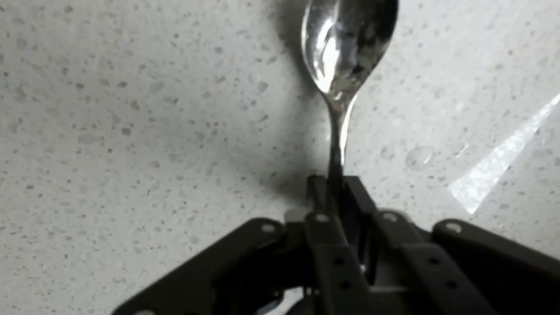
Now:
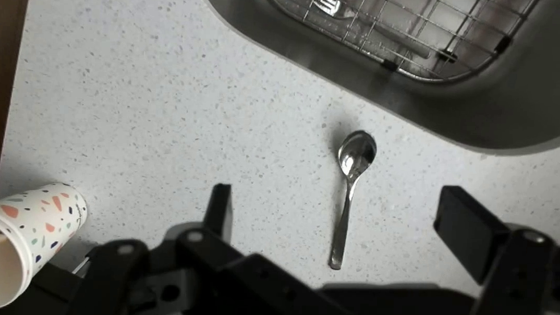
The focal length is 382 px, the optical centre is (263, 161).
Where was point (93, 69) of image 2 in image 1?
out of view
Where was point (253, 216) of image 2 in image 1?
[132, 223]
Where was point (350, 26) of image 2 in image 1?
out of view
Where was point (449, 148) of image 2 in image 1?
[559, 1]
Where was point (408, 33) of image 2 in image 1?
out of view
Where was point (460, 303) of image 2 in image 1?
on the gripper
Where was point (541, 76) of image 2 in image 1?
out of view
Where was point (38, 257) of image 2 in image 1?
out of view
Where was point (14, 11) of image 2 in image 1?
out of view
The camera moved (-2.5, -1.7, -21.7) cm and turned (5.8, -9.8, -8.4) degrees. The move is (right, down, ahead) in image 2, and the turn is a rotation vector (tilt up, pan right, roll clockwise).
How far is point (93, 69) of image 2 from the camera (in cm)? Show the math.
Same point in image 1: out of view, so can't triangulate
Estimated depth ≈ 36.6 cm
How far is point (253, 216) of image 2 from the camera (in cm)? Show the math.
Same point in image 1: (132, 223)
Lens distortion: small
Corrected for the turn = (132, 223) rotated by (-5.8, 9.8, 8.4) degrees = (190, 245)
Disparity in x = 190 - 253 = -63 px
Pixels from centre = 190 - 263 = -73 px
Depth = (focal length × move right - pixels from centre × move ahead) / disparity = (382 × (-2.5) - (-73) × (-21.7)) / (-63) = (-955 - 1584.1) / (-63) = -2539.1 / (-63) = 40.3 cm
